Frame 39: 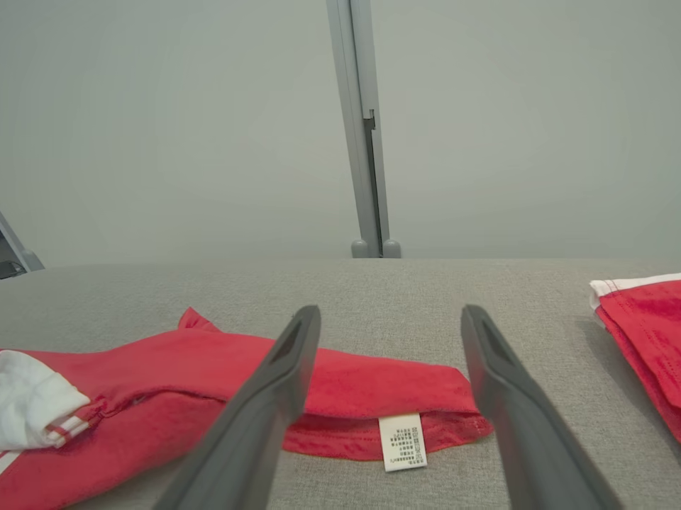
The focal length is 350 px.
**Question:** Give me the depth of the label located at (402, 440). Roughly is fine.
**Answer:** 0.21 m.

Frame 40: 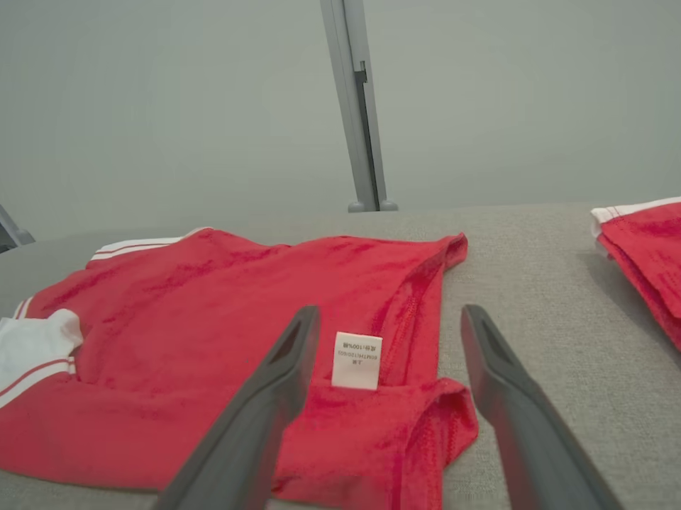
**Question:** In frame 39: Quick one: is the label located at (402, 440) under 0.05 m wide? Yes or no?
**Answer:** Yes.

